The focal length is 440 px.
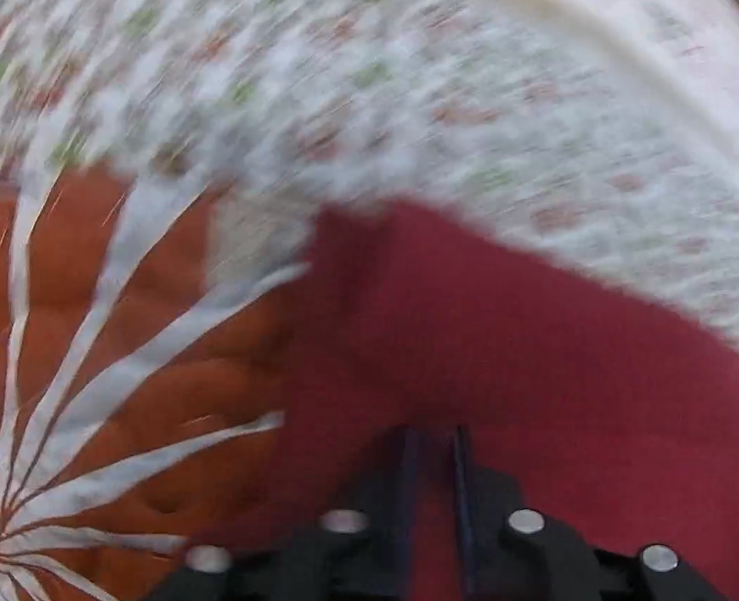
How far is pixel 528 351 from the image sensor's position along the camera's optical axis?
12.9 cm

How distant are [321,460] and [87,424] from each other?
0.059m

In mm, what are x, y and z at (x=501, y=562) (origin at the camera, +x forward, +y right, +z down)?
(63, 22, 45)

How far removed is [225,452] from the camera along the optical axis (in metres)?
0.099

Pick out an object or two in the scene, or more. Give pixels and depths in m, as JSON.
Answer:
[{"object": "red knit garment", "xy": [570, 380], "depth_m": 0.132}, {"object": "quilt", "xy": [75, 366], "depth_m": 0.087}]

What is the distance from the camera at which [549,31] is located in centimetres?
21.4

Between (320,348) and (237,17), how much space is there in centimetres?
12.9

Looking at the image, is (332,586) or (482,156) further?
(482,156)

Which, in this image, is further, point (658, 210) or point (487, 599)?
point (658, 210)

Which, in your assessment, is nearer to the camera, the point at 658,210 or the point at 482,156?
the point at 482,156

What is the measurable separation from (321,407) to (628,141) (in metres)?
0.232

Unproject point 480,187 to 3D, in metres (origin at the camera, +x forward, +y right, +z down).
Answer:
(0.159, 0.041, -0.044)

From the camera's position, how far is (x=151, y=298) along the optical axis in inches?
3.98

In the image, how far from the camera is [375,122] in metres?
0.148

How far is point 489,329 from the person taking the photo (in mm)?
127

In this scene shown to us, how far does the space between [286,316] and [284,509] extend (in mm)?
51

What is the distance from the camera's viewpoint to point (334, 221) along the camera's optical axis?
5.17 inches

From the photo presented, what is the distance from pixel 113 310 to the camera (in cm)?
9.5
